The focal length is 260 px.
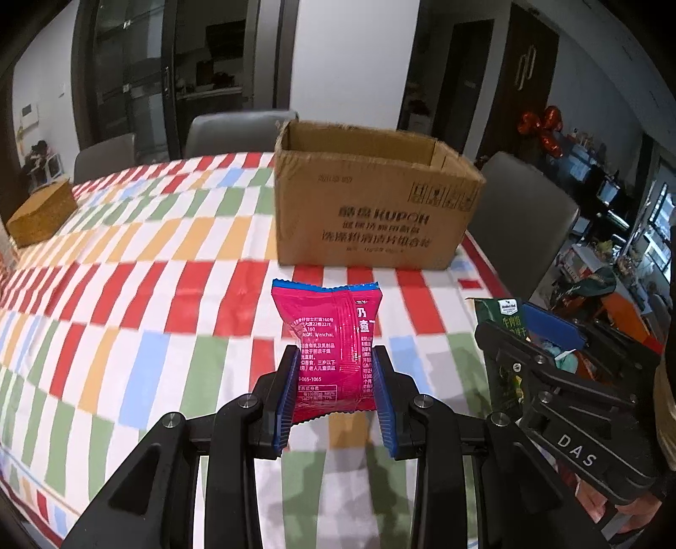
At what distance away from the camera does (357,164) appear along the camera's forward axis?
0.221 m

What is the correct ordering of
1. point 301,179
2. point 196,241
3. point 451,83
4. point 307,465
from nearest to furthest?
point 307,465
point 301,179
point 196,241
point 451,83

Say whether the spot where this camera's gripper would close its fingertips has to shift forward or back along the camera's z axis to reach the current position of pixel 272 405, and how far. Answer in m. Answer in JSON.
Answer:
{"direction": "back", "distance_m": 0.054}

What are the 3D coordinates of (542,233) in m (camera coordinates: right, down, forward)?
(0.560, -0.144, 0.524)

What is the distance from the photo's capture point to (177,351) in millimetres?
224

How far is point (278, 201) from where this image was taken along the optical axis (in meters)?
0.249

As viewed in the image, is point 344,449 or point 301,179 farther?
point 301,179

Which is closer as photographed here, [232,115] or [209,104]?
[232,115]

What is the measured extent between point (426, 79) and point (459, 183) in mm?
3800

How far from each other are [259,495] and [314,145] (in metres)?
0.409

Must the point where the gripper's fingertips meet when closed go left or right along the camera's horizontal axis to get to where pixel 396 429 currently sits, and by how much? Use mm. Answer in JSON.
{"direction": "right", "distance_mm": 19}

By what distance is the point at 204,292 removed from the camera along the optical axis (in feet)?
0.918

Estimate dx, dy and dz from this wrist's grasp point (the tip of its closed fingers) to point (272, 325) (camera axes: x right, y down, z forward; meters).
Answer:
(-0.064, 0.005, 0.131)

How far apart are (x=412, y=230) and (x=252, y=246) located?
8.31 inches

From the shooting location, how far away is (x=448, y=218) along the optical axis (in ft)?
0.900

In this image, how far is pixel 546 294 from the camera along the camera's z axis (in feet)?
4.749

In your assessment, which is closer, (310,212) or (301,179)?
(301,179)

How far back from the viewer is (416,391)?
0.281 feet

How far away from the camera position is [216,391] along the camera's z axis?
20.5 centimetres

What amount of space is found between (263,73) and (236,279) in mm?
1437

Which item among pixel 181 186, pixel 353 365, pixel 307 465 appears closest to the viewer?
pixel 353 365

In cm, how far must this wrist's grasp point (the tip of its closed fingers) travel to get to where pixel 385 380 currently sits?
4.4

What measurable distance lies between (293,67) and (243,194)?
1.046 m

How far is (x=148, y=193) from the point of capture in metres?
0.445

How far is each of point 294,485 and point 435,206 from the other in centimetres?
30.0

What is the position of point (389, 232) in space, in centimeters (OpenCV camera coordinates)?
(6.2, -6.2, 28.8)

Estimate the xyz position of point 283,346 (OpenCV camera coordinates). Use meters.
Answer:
(-0.050, 0.058, 0.246)
